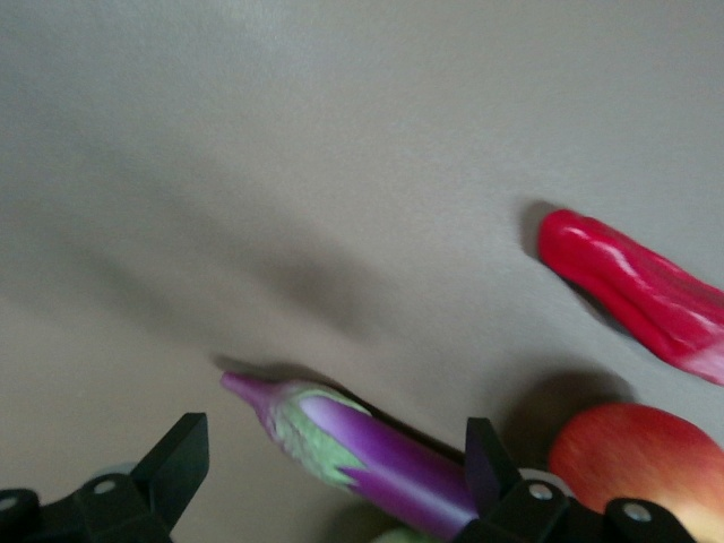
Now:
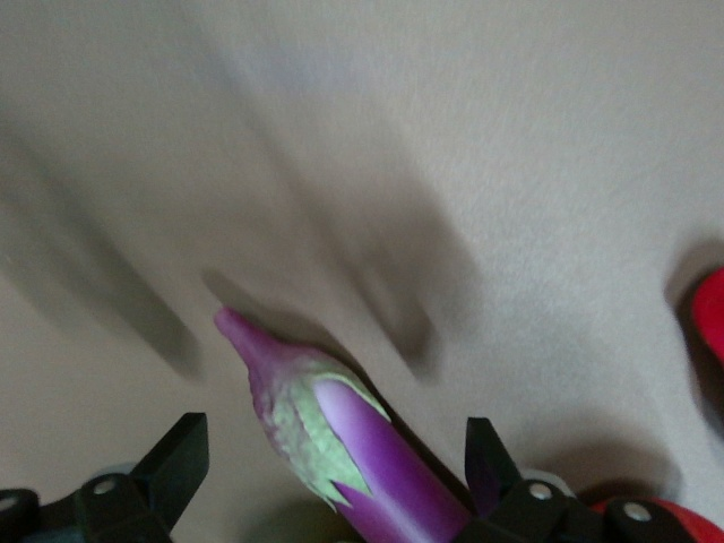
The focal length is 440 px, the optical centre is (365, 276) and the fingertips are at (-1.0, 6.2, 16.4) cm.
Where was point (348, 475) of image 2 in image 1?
[344, 458]
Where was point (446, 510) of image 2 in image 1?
[434, 466]
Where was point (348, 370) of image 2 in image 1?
[324, 386]
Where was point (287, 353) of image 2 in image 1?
[275, 388]
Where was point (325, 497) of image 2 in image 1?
[338, 483]
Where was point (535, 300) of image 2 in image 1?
[437, 290]
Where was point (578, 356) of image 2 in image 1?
[489, 317]
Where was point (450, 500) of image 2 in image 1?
[435, 457]
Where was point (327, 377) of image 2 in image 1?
[307, 394]
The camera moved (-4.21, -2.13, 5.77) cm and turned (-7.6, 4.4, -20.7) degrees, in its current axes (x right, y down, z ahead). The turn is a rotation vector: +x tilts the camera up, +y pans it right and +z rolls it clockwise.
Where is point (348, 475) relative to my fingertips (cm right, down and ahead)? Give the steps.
Same point in image 1: (344, 458)
Lens distortion: small
Without the rotation = (344, 458) rotated by (7.6, -4.4, 20.7) degrees = (261, 371)
Disparity in y = 371 - 475 = -104 px
Pixels from centre = 371 - 276 = 95 px
Depth = (focal length * move down - pixels from centre * move ahead) / disparity = (440 * (-2.13) - 95 * 5.77) / (-104) = (-937.2 - 548.15) / (-104) = -1485.35 / (-104) = 14.3 cm
Right of the camera = (x - centre x) * depth / focal length = (348 - 365) * 14.3 / 440 = -0.6 cm
Down from the camera = (y - centre y) * depth / focal length = (475 - 276) * 14.3 / 440 = 6.5 cm
From the fingertips = (right, down, depth) - fingertips = (-0.6, 6.5, 14.3) - (-1.0, 6.2, 16.4) = (0.4, 0.3, -2.1) cm
Is that point where the fingertips would close? yes
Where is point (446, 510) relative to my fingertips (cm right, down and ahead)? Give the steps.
Same point in image 1: (434, 466)
Lens distortion: small
Without the rotation = (434, 466) rotated by (7.6, -4.4, 20.7) degrees = (340, 406)
Disparity in x = 340 - 446 = -106 px
Pixels from centre = 340 - 365 = -25 px
Depth = (focal length * move right - pixels from centre * move ahead) / disparity = (440 * (-4.21) - (-25) * 5.77) / (-106) = (-1852.4 - (-144.25)) / (-106) = -1708.15 / (-106) = 16.1 cm
Right of the camera = (x - centre x) * depth / focal length = (446 - 365) * 16.1 / 440 = 3.0 cm
Down from the camera = (y - centre y) * depth / focal length = (510 - 276) * 16.1 / 440 = 8.6 cm
From the fingertips = (right, down, depth) - fingertips = (3.0, 8.6, 16.1) - (-1.0, 6.2, 16.4) = (4.0, 2.4, -0.3) cm
Is that point where the fingertips would close? no
